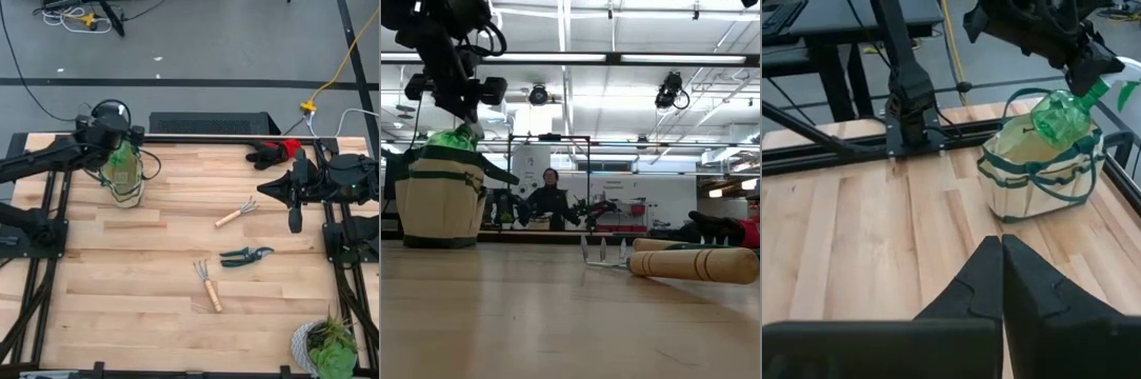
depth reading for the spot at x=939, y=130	76.1 centimeters
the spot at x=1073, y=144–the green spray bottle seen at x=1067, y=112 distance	4.9 centimeters
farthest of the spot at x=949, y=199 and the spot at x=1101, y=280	the spot at x=949, y=199
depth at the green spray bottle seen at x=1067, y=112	50.1 centimeters
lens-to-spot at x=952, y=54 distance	135.0 centimeters
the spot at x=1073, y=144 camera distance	50.4 centimeters
